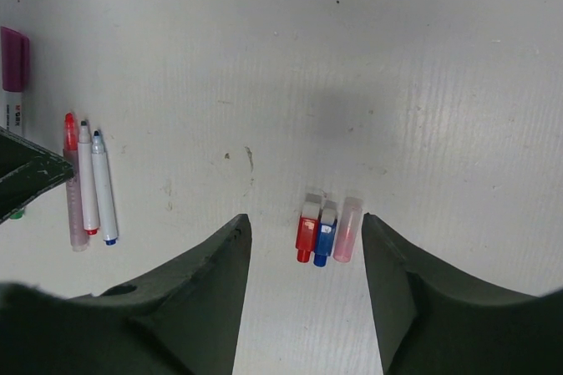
Scanning the image from right to left, is the magenta cap at (13, 41) passed before the blue cap at (321, 258)?
Answer: no
From this camera angle, which side of the magenta cap at (13, 41) should you avoid searching to find the blue cap at (321, 258): right or left?
Answer: left
